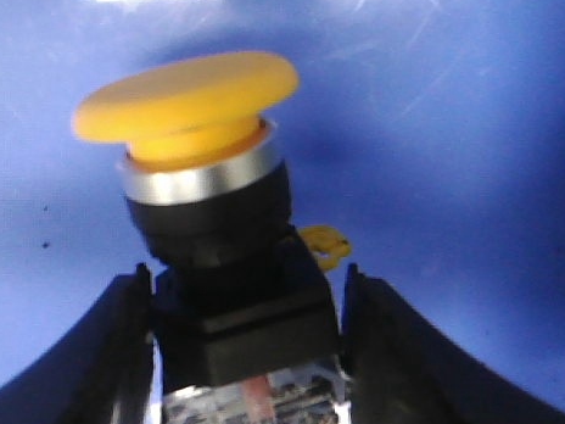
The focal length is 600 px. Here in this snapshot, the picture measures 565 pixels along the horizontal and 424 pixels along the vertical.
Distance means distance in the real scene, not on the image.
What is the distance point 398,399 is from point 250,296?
31 millimetres

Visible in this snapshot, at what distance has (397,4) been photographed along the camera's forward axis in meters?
0.132

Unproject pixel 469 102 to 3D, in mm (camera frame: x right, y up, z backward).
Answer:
(44, 26, -142)

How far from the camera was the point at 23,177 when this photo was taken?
148mm

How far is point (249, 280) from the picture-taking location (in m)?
0.109

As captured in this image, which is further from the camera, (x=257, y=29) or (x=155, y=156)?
(x=257, y=29)

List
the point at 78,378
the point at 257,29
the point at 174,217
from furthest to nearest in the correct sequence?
1. the point at 257,29
2. the point at 174,217
3. the point at 78,378

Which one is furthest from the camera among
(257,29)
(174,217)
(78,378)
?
(257,29)

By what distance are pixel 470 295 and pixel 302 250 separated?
0.215ft

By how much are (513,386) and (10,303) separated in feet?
0.432

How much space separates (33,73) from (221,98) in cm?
6.4

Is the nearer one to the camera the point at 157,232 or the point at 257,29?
the point at 157,232

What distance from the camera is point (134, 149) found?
10.5 centimetres

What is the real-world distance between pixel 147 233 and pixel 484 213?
89 millimetres

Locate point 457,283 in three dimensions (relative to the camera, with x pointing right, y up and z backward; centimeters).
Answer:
(4.6, -1.9, -16.4)

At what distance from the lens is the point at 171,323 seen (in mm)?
111

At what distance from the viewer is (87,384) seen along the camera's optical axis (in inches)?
3.13

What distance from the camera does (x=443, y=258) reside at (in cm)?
16.0

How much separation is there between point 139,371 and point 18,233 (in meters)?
0.066

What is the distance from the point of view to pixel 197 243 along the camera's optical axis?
10.4 centimetres

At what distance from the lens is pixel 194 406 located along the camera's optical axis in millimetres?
113

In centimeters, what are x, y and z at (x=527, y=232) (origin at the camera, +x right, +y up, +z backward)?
(6.2, -0.5, -15.7)

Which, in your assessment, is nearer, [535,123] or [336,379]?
[336,379]
